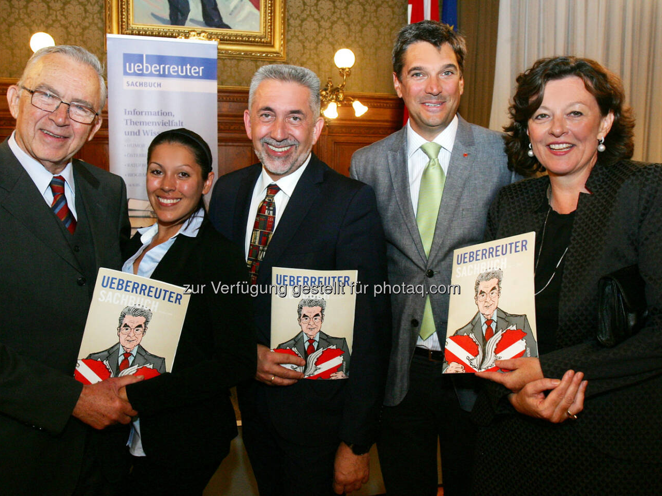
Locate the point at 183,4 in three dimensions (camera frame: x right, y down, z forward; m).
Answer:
(-1.65, -2.73, 5.83)

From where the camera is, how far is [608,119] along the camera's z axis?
1.46 metres

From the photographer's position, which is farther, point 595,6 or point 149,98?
point 595,6

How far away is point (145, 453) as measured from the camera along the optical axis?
1487 mm

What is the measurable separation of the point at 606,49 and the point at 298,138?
566 centimetres

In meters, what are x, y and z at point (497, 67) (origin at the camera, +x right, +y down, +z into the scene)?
(1.92, -2.08, 6.01)

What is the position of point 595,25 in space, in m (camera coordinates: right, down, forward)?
(2.99, -2.52, 5.90)

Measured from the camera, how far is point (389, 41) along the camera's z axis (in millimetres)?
6468

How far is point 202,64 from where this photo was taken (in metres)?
3.66

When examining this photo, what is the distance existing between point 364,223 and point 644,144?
5681mm

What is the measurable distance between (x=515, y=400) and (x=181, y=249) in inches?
40.3

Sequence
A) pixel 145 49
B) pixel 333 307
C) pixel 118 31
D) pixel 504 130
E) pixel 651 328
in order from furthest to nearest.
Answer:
pixel 118 31
pixel 145 49
pixel 504 130
pixel 333 307
pixel 651 328

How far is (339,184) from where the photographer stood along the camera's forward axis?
1.70 m

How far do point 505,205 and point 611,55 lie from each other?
5461 mm

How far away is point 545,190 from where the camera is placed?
157 centimetres

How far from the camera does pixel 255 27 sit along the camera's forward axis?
6051 mm

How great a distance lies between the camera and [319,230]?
163 cm

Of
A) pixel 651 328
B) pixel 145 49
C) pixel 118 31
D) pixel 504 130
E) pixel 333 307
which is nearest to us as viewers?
pixel 651 328

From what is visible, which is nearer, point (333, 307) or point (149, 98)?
point (333, 307)

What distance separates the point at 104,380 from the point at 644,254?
1.41 meters

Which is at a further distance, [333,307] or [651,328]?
[333,307]

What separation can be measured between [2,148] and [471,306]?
1.36 metres

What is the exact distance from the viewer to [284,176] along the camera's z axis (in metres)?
1.77
